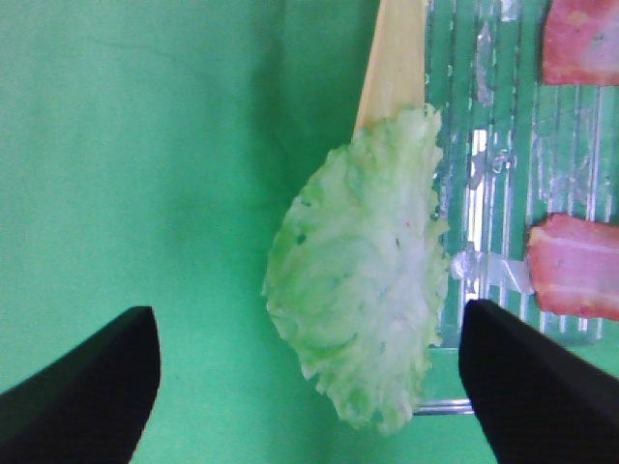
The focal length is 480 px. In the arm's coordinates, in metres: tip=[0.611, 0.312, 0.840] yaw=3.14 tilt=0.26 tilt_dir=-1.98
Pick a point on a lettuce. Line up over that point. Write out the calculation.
Lettuce: pixel (355, 287)
Where the gripper would land: (293, 294)
Gap right in the picture ≈ 0.022 m
Gap up in the picture ≈ -0.001 m
Picture right, in the arm's axes = (cos(yaw), sin(yaw)) = (cos(3.14), sin(3.14)) = (-1.000, 0.002)
Picture up, in the arm's axes = (-sin(yaw), cos(yaw)) = (-0.002, -1.000)
Move = gap right × picture right + gap up × picture up = 0.022 × (-1.000, 0.002) + (-0.001) × (-0.002, -1.000) = (-0.022, 0.001) m
Target = tip + move = (0.611, 0.312) + (-0.022, 0.001) = (0.589, 0.313) m
Distance to move = √((-0.022)² + 0.001²) = 0.022 m
Already lined up (within 0.02 m)? 0.022 ≥ 0.02, so no
